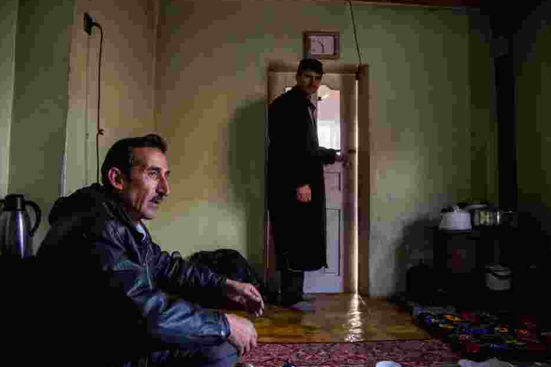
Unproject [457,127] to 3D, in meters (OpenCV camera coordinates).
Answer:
(1.71, -0.53, 3.36)

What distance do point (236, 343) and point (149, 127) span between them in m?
2.43

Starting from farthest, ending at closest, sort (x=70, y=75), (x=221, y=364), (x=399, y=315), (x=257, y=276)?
(x=257, y=276) → (x=399, y=315) → (x=70, y=75) → (x=221, y=364)

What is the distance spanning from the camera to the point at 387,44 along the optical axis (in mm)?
3339

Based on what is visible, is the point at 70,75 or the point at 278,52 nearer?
the point at 70,75

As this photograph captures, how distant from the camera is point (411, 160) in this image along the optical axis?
3.31 meters

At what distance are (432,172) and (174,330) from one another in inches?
117

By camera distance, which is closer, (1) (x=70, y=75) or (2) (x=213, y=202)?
(1) (x=70, y=75)

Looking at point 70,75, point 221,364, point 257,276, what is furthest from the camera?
point 257,276

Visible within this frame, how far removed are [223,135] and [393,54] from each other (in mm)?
1744

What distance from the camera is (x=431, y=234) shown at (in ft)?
10.7

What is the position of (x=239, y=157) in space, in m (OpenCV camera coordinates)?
(-0.33, -0.24, 3.26)

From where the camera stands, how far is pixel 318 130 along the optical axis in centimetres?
335

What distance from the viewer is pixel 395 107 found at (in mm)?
3306

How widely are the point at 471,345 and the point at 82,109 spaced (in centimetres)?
246

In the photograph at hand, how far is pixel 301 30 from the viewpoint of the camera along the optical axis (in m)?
3.32

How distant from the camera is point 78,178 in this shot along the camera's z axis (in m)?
1.92

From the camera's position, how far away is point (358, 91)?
343cm

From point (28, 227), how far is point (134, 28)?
5.75ft

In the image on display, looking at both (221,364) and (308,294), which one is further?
(308,294)

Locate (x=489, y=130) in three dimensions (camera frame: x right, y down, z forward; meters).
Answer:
(1.99, -0.49, 3.34)

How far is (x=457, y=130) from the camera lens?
11.0 feet

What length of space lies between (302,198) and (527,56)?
2322 mm
